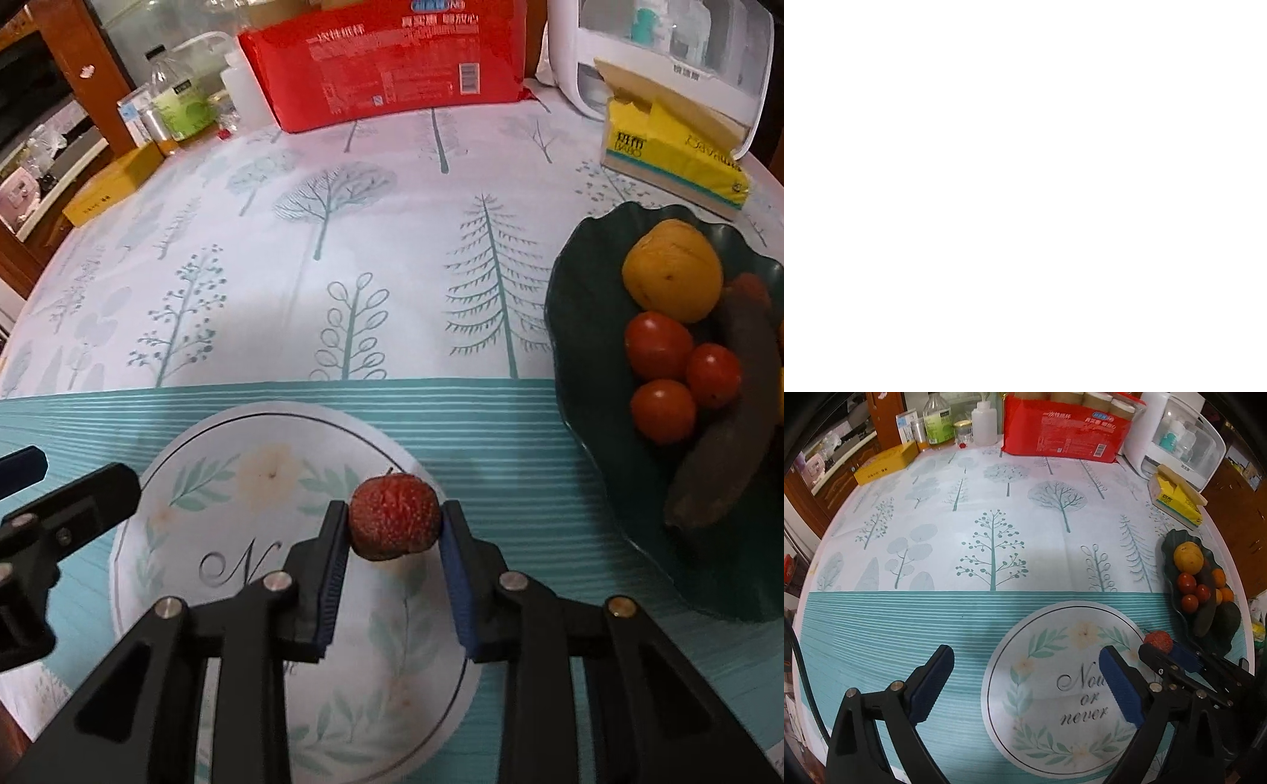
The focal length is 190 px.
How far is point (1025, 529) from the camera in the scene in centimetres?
23.1

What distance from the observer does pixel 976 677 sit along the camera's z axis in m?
0.162

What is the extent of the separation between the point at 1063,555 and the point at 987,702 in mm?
184

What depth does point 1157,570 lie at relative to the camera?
0.223m

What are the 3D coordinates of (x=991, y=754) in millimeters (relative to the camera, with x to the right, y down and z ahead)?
(-33, 156, 131)

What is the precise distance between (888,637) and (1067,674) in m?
0.200

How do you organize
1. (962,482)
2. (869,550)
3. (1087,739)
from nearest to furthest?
(1087,739) < (869,550) < (962,482)

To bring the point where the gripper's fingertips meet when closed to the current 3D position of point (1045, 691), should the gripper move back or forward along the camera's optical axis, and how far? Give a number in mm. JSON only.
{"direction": "forward", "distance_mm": 30}

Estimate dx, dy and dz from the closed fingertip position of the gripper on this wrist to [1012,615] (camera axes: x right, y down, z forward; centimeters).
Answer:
(-1.2, -1.6, 5.7)

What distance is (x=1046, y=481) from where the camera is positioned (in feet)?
0.915

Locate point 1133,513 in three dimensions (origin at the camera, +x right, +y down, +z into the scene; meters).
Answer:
(0.196, -0.149, 0.267)

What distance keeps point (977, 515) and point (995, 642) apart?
0.174 m

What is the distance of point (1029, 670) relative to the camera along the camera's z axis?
0.168 m

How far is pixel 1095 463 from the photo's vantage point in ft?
1.090

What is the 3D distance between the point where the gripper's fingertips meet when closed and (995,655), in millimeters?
54

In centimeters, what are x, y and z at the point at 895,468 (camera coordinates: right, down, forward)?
(-32.1, -31.8, 29.1)

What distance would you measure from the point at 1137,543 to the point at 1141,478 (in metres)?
0.278

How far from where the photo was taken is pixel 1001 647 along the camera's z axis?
174 millimetres

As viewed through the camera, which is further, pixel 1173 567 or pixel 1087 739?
pixel 1173 567

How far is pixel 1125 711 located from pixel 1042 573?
0.537 feet

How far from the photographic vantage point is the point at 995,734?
0.463ft

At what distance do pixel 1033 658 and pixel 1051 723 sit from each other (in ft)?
0.228

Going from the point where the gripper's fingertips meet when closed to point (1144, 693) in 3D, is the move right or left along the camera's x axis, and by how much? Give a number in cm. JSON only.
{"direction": "right", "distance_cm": 5.5}

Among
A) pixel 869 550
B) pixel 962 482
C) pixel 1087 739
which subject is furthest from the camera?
pixel 962 482

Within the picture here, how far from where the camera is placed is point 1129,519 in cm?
26.0

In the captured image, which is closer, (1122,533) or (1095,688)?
(1095,688)

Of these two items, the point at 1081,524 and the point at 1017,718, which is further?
the point at 1081,524
